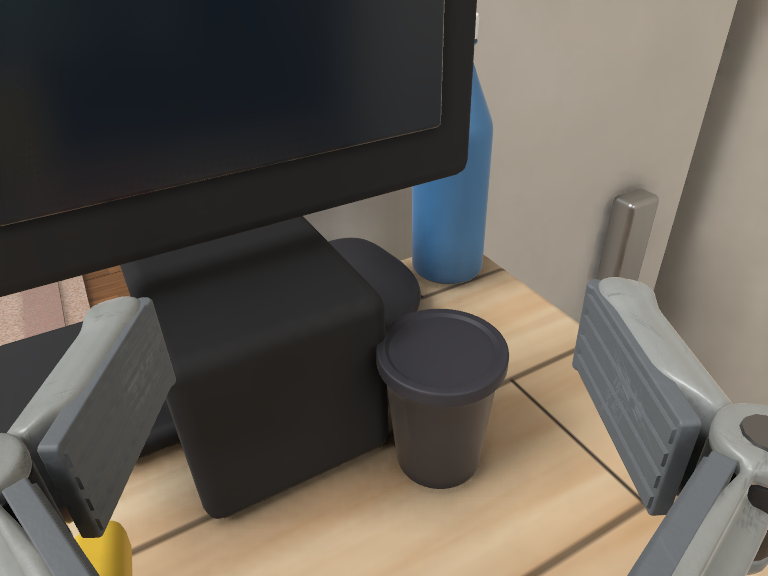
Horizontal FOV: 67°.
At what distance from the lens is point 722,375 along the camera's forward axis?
1.045 metres

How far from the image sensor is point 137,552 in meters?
0.319

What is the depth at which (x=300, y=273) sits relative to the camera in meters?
0.327

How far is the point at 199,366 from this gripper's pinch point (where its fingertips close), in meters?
0.161

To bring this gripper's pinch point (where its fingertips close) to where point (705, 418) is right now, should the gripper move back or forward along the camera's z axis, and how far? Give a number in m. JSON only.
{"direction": "back", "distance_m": 0.039}

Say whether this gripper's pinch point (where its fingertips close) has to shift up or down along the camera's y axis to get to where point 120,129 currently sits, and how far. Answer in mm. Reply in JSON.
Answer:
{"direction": "up", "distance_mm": 80}

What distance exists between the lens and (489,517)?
1.087 ft

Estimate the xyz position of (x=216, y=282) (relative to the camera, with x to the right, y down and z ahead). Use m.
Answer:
(-0.093, -0.003, 0.321)

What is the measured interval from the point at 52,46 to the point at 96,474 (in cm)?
19.7

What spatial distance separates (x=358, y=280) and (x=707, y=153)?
85.3cm

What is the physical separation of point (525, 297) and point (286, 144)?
0.928 feet

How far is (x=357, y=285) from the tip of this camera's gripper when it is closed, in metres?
0.180

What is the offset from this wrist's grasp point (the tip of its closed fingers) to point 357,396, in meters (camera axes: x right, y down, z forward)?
(-0.012, 0.053, 0.197)

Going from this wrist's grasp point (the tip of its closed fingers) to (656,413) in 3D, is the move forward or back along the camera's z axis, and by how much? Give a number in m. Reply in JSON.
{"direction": "back", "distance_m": 0.037}

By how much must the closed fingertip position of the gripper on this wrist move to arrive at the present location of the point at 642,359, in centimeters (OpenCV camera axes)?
(5.0, 0.3, -3.0)

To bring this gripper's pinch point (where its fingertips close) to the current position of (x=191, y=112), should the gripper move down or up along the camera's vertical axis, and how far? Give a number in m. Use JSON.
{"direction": "up", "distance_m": 0.091}

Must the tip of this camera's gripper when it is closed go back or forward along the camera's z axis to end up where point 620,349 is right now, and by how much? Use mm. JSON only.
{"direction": "back", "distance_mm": 24}

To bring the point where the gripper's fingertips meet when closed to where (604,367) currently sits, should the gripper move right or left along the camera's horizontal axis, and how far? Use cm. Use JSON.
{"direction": "right", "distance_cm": 4.9}

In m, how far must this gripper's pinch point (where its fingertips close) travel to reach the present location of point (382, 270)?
0.354

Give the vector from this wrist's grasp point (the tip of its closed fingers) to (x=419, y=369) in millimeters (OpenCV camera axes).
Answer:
(22, 33, 169)
